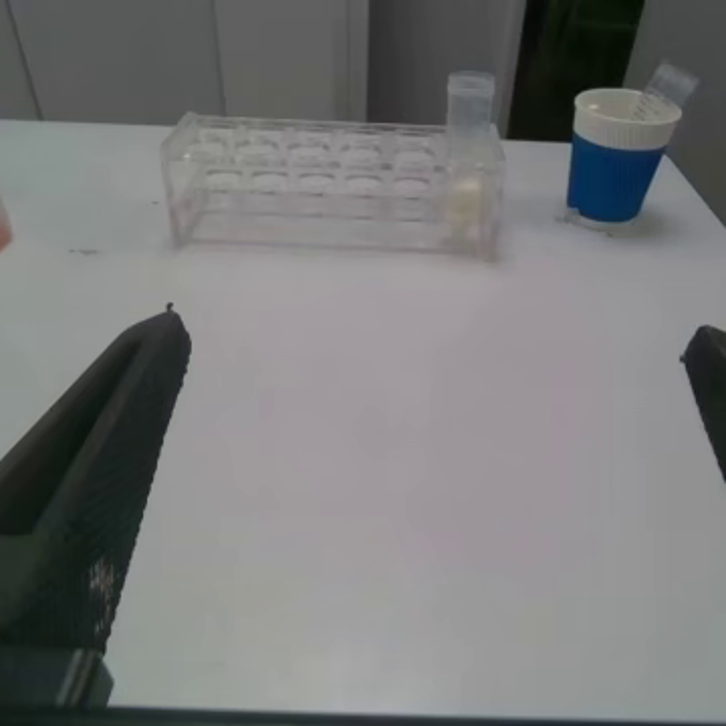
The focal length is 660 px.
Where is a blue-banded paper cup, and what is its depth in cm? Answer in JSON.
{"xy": [626, 122], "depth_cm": 46.2}
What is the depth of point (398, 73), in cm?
132.4
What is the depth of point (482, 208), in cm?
46.5
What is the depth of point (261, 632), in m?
0.26
